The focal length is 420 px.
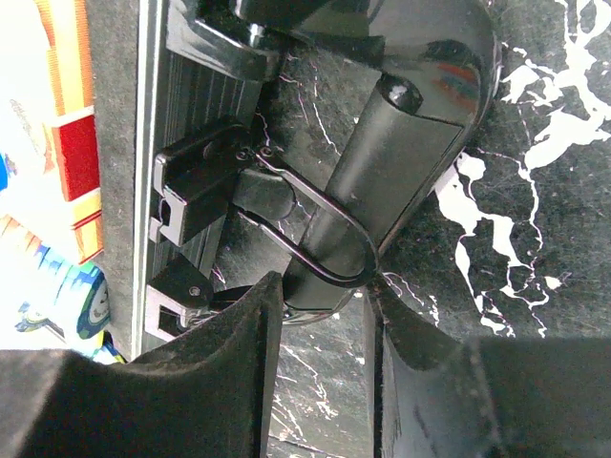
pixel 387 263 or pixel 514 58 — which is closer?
pixel 514 58

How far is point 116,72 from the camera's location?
0.286 ft

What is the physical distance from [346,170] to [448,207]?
0.124 ft

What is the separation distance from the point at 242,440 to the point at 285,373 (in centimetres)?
15.2

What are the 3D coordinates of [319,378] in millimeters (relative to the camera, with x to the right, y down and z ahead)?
(8, 80, 220)

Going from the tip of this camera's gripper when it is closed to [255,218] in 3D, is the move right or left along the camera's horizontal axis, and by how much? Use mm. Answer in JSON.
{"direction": "left", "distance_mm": 21}

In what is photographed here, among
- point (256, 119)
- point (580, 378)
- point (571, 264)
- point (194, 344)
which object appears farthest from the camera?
point (256, 119)

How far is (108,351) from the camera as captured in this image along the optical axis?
0.194 m

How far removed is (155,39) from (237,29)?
0.051 feet

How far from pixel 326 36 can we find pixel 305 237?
2.48 inches

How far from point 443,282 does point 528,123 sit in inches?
2.42

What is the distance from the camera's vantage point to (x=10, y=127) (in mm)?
100

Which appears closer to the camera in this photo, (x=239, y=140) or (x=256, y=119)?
(x=239, y=140)

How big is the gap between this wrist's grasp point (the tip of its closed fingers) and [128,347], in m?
0.090

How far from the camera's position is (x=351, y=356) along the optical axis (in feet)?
0.631

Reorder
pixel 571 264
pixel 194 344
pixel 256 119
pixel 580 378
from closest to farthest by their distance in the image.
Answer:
pixel 580 378, pixel 194 344, pixel 571 264, pixel 256 119

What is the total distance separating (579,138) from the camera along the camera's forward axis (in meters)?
0.092

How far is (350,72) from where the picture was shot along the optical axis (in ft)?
0.375

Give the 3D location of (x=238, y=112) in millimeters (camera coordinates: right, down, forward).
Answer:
(-18, -32, 116)

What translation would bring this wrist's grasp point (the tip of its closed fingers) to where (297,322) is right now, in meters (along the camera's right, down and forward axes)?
(-0.009, 0.016, 0.006)

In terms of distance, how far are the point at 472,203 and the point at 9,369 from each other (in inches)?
4.36

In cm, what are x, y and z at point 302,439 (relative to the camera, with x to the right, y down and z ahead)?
(-0.2, 14.2, 27.8)

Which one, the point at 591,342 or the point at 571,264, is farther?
the point at 571,264

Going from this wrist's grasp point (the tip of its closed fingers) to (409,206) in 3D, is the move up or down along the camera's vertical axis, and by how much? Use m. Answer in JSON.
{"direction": "up", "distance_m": 0.025}

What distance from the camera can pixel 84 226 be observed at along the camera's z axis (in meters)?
0.126

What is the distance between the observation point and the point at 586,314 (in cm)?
11.5

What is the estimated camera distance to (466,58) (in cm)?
7.8
